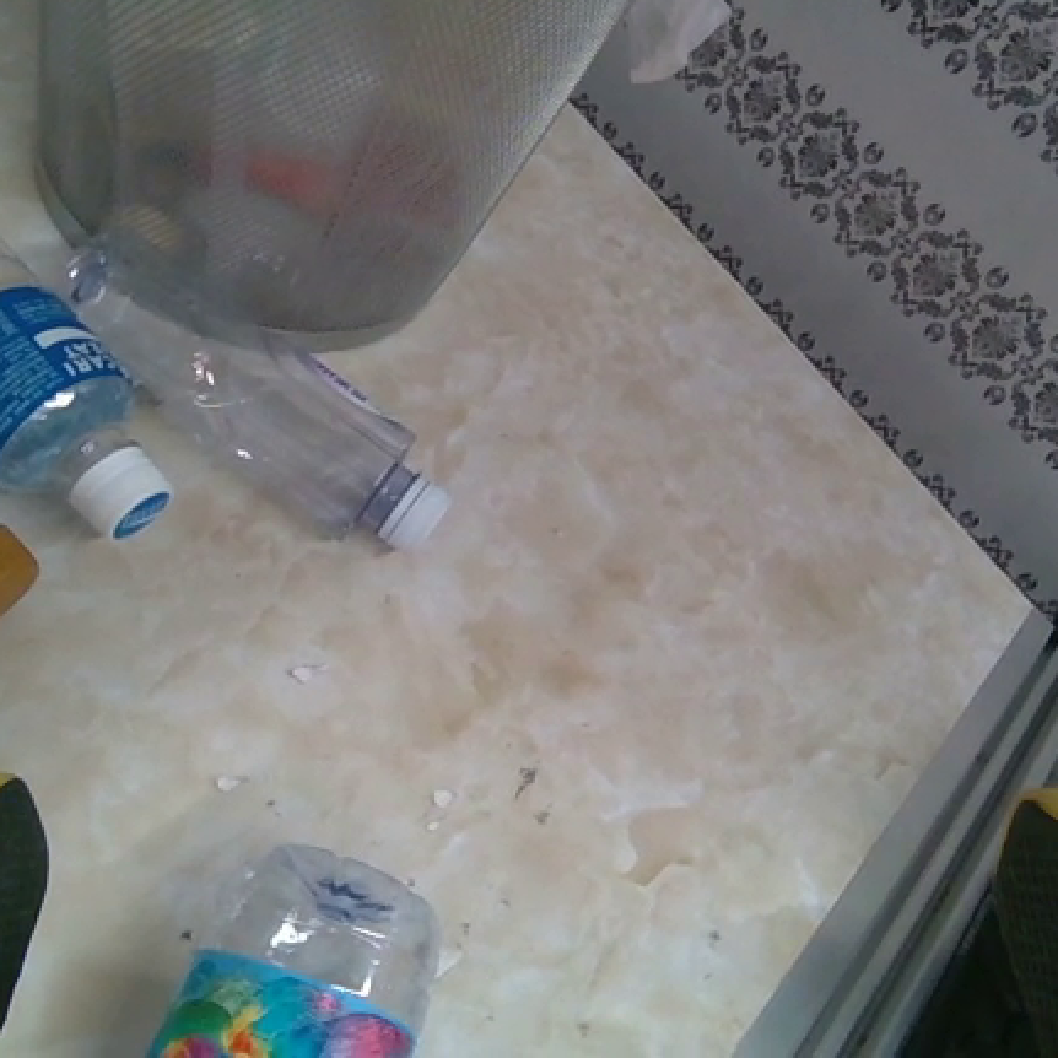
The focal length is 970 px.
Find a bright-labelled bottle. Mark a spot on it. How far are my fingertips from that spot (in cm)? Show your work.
Where the fingertips would meet: pixel (519, 829), depth: about 9.4 cm
Bright-labelled bottle: pixel (317, 965), depth: about 25.6 cm
Ahead = object depth - fingertip depth = 25.6 - 9.4 = 16.2 cm
Right of the fingertips: about -5.2 cm
Down from the fingertips: about 9.6 cm
Total distance = sqrt(ahead^2 + right^2 + down^2) = sqrt(16.2^2 + (-5.2)^2 + 9.6^2) = 19.5 cm
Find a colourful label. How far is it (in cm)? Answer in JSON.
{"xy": [13, 347], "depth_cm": 32.9}
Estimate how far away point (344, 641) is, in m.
0.393
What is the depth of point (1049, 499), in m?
0.664
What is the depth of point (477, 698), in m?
0.405
